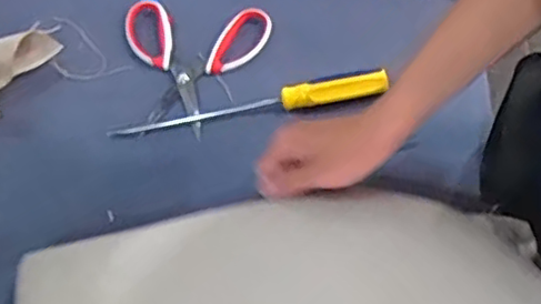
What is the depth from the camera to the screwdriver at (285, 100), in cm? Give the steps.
Edge pixels: (110, 132), (390, 79)
True size across the line of sight ~ 30.0 cm
Size in pixels = sqrt((390 - 110)**2 + (132 - 79)**2) = 285 px
Focal length ~ 690 px
Distance from the camera = focal length * true size / size in pixels = 690 * 30.0 / 285 = 72.6 cm
